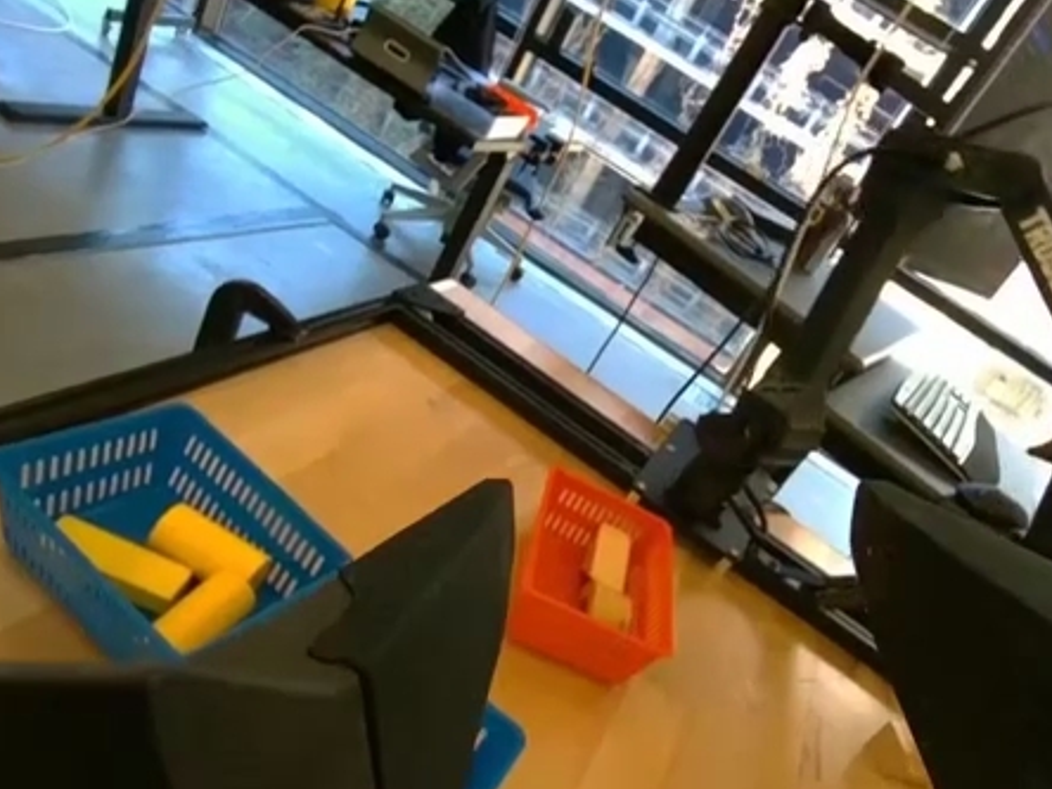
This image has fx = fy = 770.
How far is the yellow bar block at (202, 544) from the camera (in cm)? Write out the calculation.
Actual size ≈ 6.6 cm
Edge pixels: (160, 520), (261, 578)
Apparent size = √((261 - 160)² + (578 - 520)²) = 116 px
Distance from the camera = focal length × actual size / apparent size = 770 × 6.6 / 116 = 43.8 cm
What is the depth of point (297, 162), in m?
3.418
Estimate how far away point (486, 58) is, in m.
2.879
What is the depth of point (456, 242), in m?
2.518
